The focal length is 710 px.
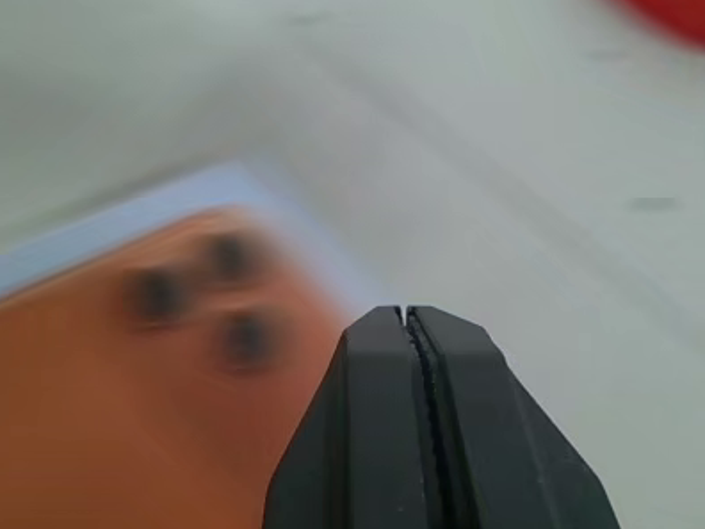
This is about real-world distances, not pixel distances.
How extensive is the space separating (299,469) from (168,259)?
0.120 meters

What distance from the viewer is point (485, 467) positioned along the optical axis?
0.208ft

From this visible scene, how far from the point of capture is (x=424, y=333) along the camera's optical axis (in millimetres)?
85

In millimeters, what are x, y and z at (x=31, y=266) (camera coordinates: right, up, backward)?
(-80, 0, -173)

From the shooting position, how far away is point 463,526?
6.0 cm

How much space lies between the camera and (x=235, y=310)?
17.2 cm

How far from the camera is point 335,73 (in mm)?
269

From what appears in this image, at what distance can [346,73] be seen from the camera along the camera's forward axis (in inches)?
10.72

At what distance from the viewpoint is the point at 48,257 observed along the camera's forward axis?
0.176 m

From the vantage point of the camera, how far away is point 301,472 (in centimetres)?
6.6

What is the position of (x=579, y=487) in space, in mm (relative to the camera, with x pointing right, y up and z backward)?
(21, -21, -65)

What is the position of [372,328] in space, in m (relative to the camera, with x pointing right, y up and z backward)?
(0.002, -0.008, -0.085)

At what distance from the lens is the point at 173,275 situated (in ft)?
0.570
